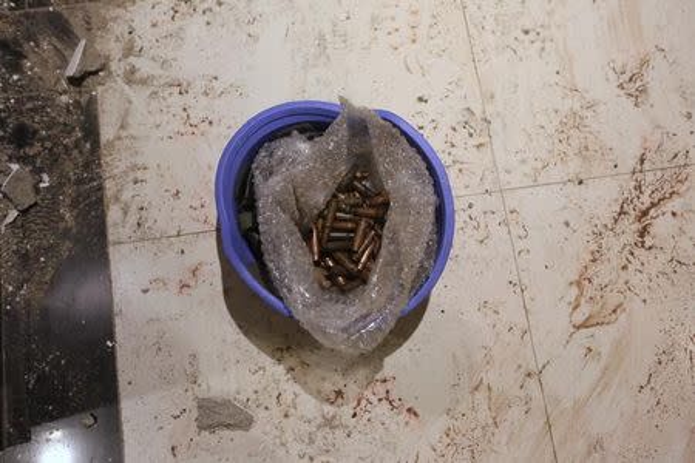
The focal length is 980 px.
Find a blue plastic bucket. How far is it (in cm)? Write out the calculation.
Location: (267, 131)
Endpoints: (218, 178), (453, 206)
Size in the image = sqrt((453 - 218)^2 + (206 - 178)^2) = 237 px
True size ≈ 27.7 cm
Distance from the camera = focal length * true size / size in the image = 980 * 27.7 / 237 = 114.5 cm
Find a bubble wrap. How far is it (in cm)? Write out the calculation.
Location: (301, 201)
Endpoints: (345, 102), (363, 349)
Size in the image = sqrt((363 - 345)^2 + (349 - 102)^2) = 248 px
True size ≈ 28.7 cm
Distance from the camera = focal length * true size / size in the image = 980 * 28.7 / 248 = 113.4 cm
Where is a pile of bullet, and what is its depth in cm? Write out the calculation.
Location: (348, 232)
Endpoints: (331, 287), (365, 172)
Size in the image = sqrt((365 - 331)^2 + (287 - 172)^2) = 120 px
True size ≈ 14.5 cm
Distance from the camera = focal length * true size / size in the image = 980 * 14.5 / 120 = 118.4 cm
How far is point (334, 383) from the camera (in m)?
1.220
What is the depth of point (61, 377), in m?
1.200
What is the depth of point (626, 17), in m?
1.352
